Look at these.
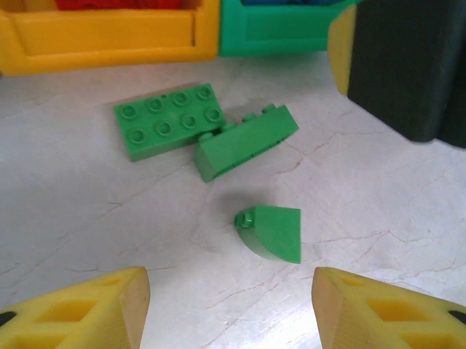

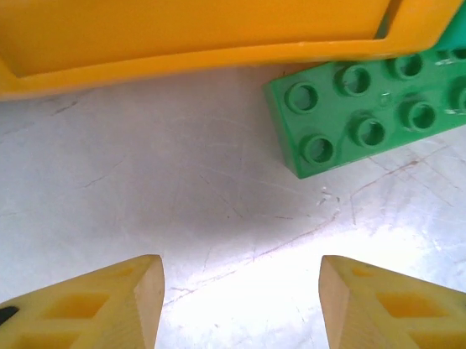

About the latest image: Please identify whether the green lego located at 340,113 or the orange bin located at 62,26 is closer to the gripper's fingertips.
The green lego
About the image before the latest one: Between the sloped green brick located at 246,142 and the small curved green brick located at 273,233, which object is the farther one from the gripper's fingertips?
The sloped green brick
